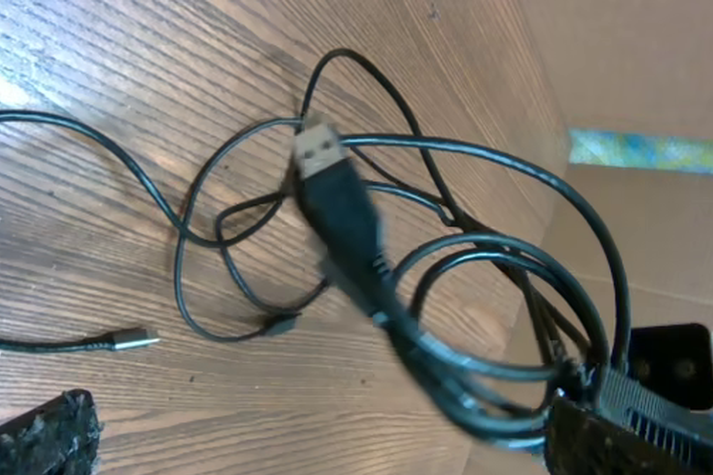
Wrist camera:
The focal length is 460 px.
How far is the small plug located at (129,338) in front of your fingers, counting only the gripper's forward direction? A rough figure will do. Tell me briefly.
About 0.16 m.
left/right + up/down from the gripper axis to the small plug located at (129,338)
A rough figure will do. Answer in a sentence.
Move the gripper 0.12 m left and 0.10 m down.
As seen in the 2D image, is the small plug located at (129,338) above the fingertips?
Yes.
